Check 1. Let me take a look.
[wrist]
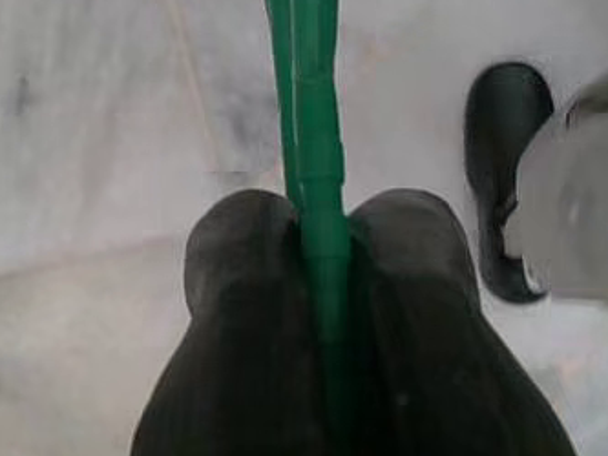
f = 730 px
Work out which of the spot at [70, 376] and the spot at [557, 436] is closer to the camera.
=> spot at [557, 436]
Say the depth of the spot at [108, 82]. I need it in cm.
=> 62
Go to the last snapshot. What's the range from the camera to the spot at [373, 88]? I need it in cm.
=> 60
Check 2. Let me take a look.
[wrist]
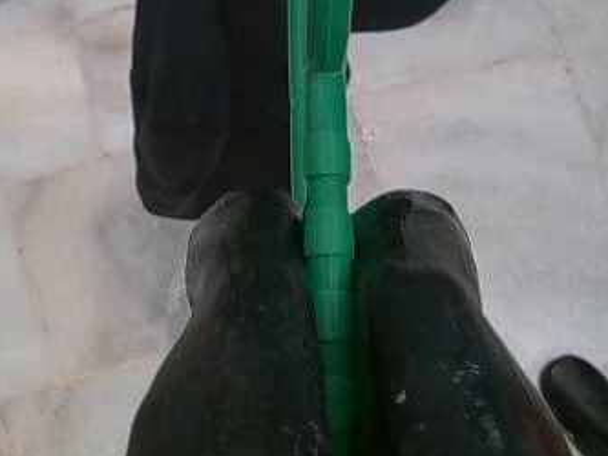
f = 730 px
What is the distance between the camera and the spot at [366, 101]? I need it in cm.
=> 89
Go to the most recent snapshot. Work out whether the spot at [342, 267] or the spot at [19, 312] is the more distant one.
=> spot at [19, 312]
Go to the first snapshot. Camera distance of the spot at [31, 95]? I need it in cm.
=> 63
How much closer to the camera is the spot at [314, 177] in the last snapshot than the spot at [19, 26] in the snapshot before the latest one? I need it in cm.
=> 54
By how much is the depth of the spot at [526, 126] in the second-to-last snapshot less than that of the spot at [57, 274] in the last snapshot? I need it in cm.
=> 26
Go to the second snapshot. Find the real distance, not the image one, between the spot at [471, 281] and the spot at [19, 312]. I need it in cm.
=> 80
